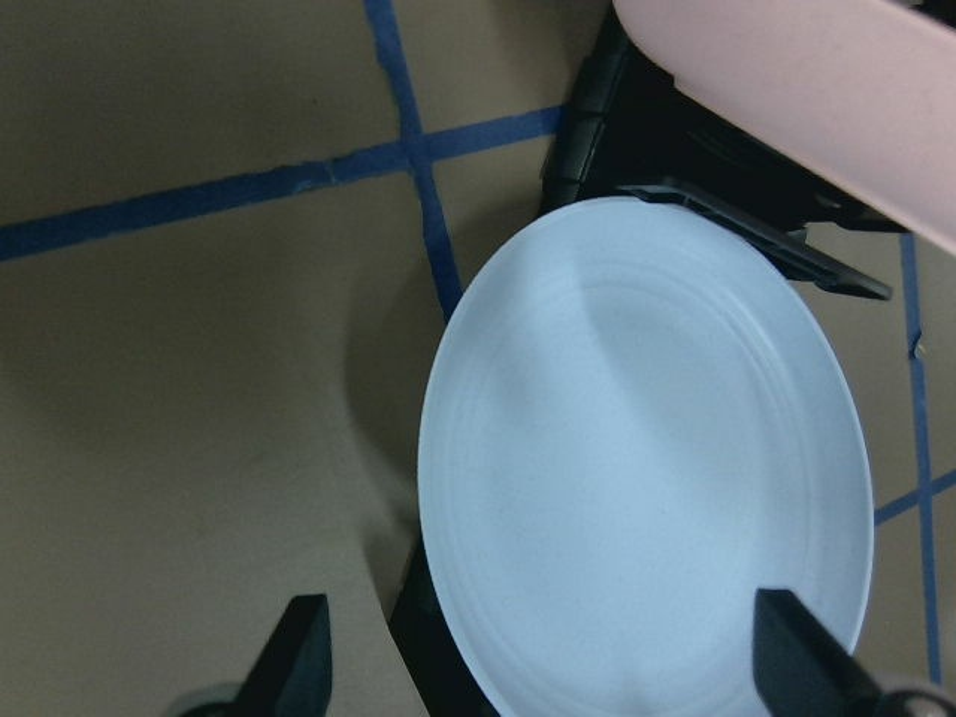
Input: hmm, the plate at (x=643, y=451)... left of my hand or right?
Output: right
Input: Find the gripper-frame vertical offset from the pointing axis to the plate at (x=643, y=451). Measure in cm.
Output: up: 1.0 cm
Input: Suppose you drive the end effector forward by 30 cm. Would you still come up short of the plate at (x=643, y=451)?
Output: no
